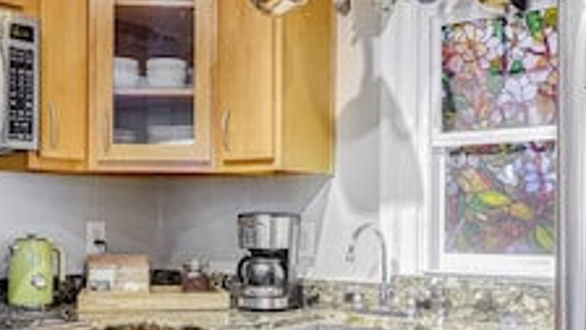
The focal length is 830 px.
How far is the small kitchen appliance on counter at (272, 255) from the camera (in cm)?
264.6
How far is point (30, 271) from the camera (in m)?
2.723
